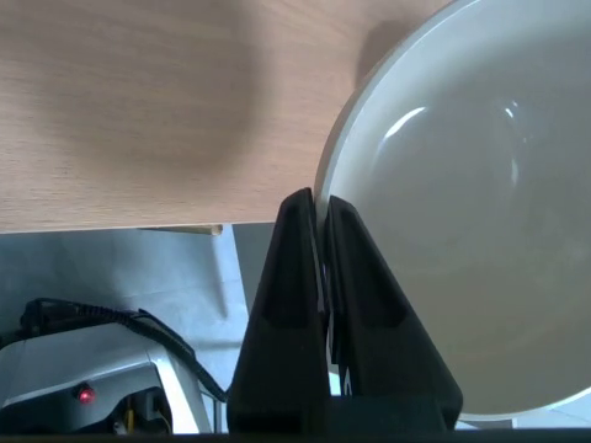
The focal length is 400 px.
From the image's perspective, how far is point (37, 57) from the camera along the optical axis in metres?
0.144

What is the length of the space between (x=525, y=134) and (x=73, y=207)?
0.197m

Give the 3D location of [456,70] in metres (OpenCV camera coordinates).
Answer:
(0.065, -0.061, 0.163)

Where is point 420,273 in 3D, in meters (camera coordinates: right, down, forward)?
(0.059, 0.025, 0.192)

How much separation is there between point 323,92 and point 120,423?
2.419ft

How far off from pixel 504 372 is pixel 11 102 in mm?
227

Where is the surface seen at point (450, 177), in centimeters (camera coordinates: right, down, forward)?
(7.2, -2.0, 18.8)

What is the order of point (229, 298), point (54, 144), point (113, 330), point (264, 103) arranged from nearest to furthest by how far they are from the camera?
point (54, 144) < point (264, 103) < point (113, 330) < point (229, 298)

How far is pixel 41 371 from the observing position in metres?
0.618

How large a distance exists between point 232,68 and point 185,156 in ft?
0.187

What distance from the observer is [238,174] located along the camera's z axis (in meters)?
0.207

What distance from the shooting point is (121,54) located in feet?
0.545

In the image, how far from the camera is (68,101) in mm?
151

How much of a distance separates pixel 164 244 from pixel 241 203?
828 mm

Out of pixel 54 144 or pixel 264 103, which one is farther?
pixel 264 103

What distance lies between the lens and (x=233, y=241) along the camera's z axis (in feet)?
3.676

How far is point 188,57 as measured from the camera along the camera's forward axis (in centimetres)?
18.9

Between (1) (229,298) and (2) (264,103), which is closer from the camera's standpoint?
(2) (264,103)

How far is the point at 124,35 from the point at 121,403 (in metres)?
0.724

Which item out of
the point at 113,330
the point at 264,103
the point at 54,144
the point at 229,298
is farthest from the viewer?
the point at 229,298

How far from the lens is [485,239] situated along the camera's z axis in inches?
7.80

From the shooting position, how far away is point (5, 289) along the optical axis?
0.750 m

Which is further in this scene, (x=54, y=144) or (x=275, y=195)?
(x=275, y=195)
